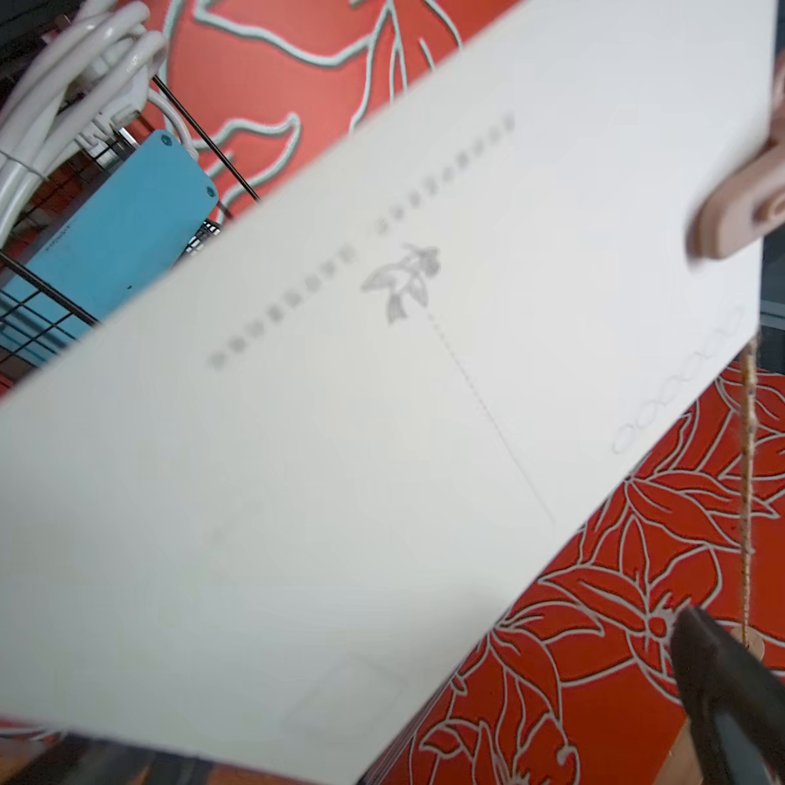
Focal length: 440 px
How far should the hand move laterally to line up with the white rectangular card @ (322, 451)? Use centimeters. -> About 1.9 cm left.
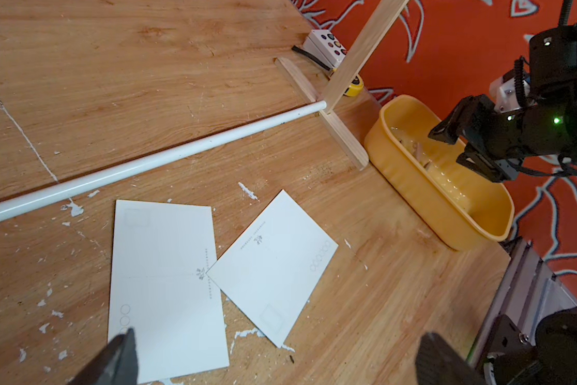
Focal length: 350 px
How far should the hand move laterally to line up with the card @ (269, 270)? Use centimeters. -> About 1.1 cm left.
